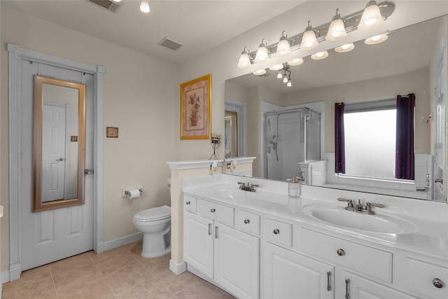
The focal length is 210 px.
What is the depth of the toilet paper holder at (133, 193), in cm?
278.9
